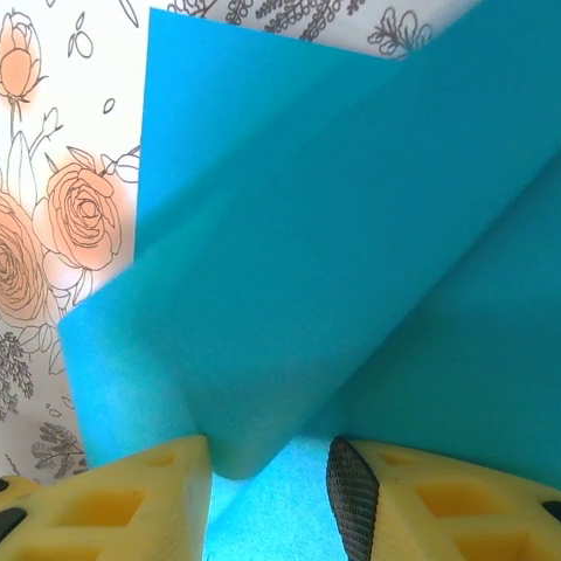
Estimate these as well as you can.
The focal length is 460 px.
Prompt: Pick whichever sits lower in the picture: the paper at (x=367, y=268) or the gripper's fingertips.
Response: the gripper's fingertips

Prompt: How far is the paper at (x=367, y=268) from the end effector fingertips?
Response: 4 centimeters

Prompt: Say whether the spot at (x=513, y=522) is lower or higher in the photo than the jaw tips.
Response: lower

